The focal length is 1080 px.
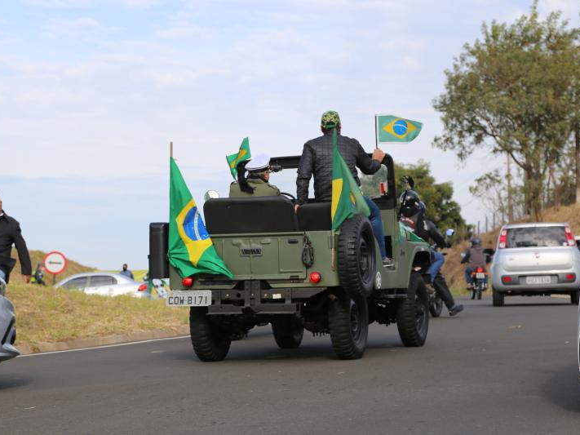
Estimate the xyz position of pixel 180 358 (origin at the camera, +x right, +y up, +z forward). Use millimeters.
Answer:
(-1243, -1604, 12250)

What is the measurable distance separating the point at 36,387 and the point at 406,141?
6534mm

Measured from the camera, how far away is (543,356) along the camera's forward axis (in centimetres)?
1104

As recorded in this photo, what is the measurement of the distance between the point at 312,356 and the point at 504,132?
142 feet

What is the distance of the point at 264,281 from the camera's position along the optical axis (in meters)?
10.8

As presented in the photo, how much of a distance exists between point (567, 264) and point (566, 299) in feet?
14.4

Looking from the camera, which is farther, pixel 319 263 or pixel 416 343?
pixel 416 343

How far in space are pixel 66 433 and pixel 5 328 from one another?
291cm

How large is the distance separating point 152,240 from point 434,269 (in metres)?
8.23

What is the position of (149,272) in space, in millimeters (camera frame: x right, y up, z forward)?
(-1459, -577, 11204)

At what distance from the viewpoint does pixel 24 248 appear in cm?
1381

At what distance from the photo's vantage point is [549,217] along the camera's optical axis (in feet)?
176

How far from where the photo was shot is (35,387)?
9.63 m

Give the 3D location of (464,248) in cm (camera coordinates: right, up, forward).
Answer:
(942, -167, 5812)

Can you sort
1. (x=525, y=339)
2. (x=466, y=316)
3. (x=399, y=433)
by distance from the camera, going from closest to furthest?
(x=399, y=433), (x=525, y=339), (x=466, y=316)

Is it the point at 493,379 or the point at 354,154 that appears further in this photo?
the point at 354,154

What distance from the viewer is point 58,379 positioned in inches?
404

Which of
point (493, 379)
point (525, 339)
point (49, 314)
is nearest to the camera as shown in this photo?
point (493, 379)

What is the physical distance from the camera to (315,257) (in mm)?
10570

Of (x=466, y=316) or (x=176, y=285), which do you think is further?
(x=466, y=316)

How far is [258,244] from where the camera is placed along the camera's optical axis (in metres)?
10.8

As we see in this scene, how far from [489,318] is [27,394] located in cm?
1121

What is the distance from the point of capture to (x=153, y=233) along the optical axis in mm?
11235
